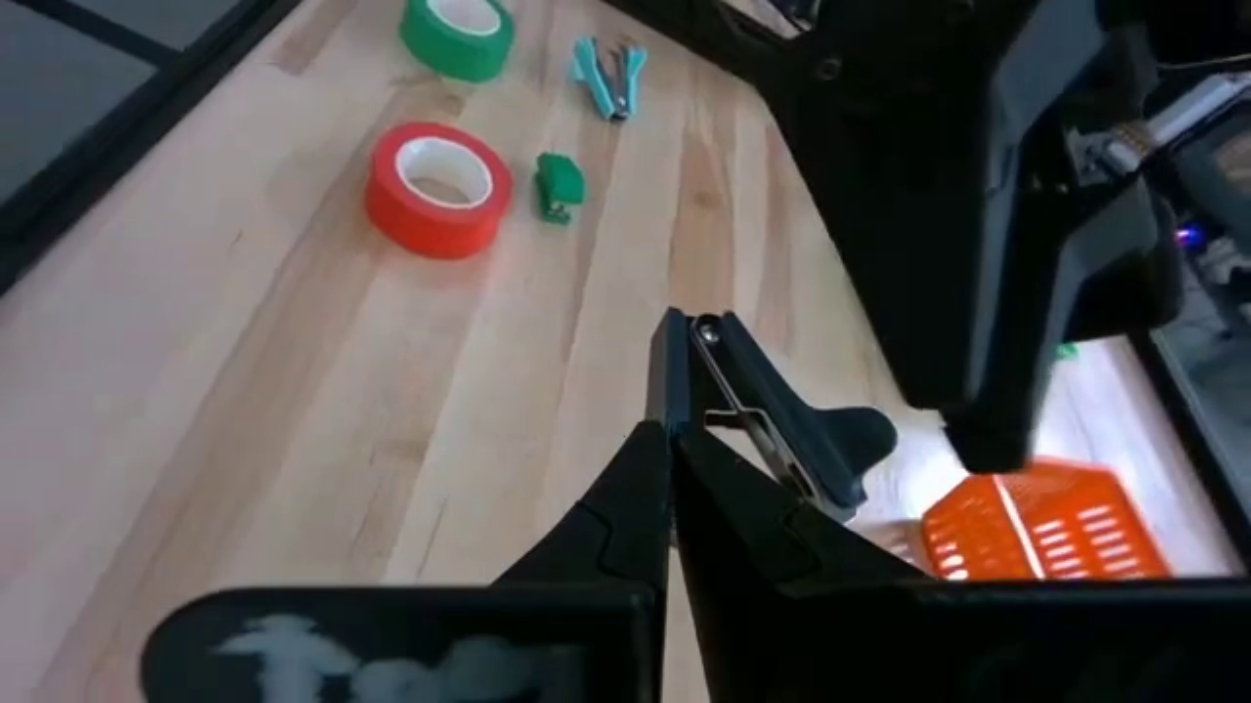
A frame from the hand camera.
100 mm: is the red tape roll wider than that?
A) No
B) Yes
A

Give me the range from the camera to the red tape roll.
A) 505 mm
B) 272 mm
B

